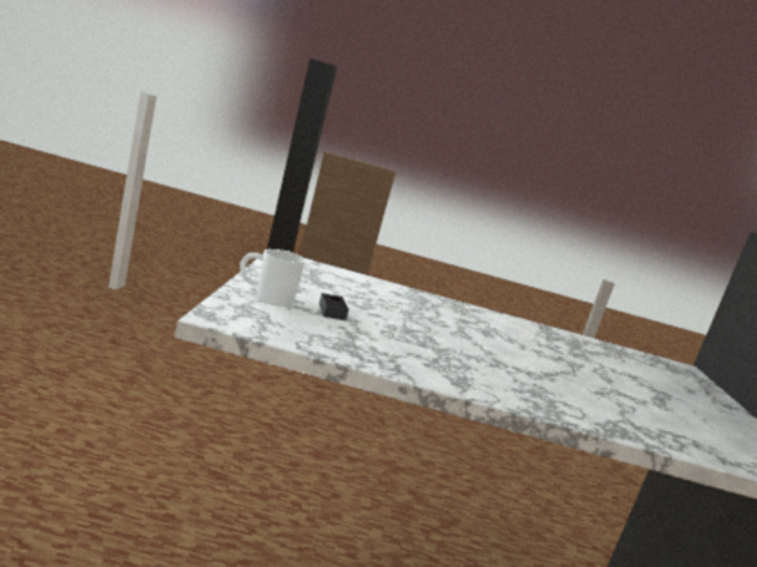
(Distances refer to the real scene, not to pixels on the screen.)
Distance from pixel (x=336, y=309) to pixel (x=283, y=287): 0.103 meters
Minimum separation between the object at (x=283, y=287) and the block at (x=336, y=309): 0.049 meters
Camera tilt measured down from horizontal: 14°
